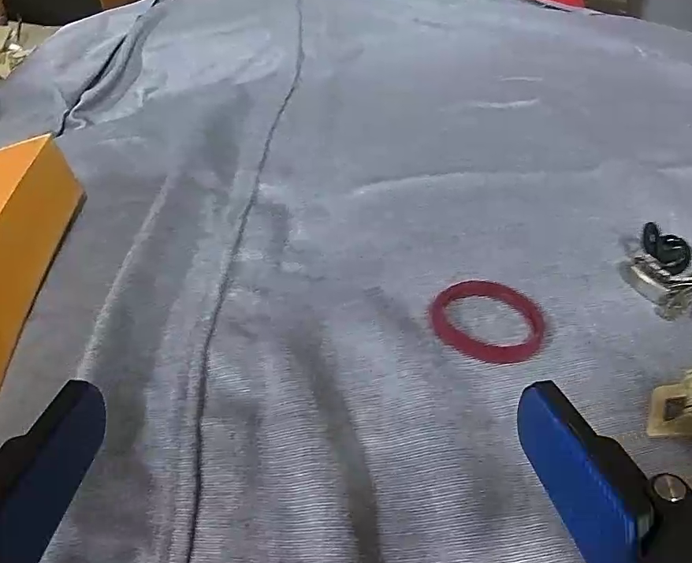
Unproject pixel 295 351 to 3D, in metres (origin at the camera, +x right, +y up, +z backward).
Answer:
(-0.024, -0.035, -0.238)

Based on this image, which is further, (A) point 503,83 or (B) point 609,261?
(A) point 503,83

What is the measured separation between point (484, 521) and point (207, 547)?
110 mm

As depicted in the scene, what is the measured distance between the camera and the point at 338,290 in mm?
269

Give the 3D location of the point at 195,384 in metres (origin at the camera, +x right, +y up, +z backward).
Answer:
(-0.073, -0.051, -0.227)

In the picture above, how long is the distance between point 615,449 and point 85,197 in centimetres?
39.8

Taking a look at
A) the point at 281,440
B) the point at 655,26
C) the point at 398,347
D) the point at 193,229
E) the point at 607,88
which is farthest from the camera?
the point at 655,26

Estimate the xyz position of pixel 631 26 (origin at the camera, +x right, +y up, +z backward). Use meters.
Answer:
(0.437, 0.365, -0.557)

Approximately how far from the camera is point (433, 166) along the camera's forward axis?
337mm

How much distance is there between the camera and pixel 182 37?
552 millimetres

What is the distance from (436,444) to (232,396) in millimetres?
96

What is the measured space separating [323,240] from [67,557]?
23.3 cm

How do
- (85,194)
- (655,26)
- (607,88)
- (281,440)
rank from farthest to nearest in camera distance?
(655,26)
(607,88)
(85,194)
(281,440)

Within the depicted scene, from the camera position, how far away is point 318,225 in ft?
1.031

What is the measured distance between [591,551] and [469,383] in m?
0.141

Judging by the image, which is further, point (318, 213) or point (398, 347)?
point (318, 213)

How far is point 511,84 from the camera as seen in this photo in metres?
0.421

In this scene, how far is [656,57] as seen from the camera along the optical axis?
44.0cm

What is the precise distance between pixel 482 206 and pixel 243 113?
262 millimetres

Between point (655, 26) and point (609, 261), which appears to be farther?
point (655, 26)

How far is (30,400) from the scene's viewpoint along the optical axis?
0.741ft

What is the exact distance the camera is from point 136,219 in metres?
0.331

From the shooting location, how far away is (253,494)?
186 mm
